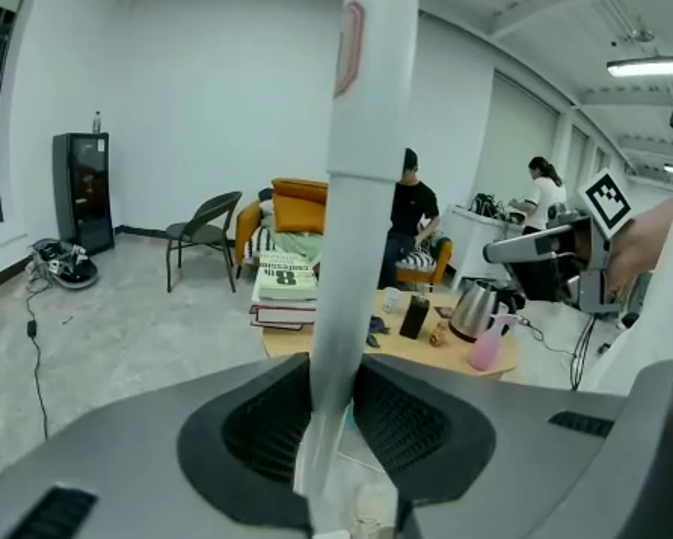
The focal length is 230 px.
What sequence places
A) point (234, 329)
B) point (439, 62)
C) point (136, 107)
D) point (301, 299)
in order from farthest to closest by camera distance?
point (439, 62) → point (136, 107) → point (234, 329) → point (301, 299)

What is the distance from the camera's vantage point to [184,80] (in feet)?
4.54

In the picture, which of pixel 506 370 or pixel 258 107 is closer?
pixel 506 370

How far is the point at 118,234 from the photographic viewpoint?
182.2 centimetres

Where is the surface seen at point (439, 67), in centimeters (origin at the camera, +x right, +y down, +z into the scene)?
(106.9, -199.5, 166.8)

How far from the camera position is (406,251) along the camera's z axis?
1.72 meters

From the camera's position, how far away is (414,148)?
200.8 centimetres

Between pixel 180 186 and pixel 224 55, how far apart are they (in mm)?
1283

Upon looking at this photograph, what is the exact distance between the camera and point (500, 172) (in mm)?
2339

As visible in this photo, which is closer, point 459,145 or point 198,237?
point 198,237

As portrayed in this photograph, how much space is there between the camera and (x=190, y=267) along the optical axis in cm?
165.3

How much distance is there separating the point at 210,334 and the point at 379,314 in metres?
0.92

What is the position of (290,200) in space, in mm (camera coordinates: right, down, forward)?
(-355, -534, 1682)

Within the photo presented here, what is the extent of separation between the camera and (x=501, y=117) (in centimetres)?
204.2

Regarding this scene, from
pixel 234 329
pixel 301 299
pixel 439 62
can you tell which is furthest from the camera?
pixel 439 62

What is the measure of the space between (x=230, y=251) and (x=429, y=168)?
214.4 cm

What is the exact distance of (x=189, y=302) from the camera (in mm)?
1314

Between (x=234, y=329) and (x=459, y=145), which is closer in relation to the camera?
(x=234, y=329)

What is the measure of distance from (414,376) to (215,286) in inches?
67.35

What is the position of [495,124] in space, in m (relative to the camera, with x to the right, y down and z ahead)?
(1.908, -1.658, 2.069)

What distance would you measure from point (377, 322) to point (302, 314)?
0.28 metres

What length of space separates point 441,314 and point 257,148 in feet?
6.30

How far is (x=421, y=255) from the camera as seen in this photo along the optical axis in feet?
5.99
